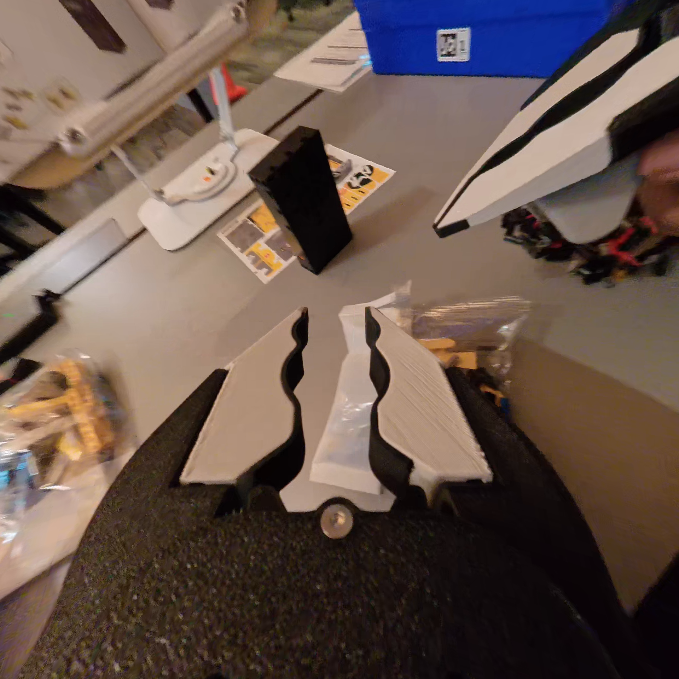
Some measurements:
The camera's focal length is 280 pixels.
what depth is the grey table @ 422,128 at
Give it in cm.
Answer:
34.1 centimetres
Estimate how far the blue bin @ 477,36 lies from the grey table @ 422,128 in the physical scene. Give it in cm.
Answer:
10.7 centimetres
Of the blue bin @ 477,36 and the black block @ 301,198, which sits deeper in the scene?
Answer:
the blue bin
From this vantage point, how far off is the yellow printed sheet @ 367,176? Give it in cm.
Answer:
33.1 centimetres
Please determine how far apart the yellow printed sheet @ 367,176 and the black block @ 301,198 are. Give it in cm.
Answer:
14.7 centimetres
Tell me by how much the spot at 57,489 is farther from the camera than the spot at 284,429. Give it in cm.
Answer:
15.2 centimetres
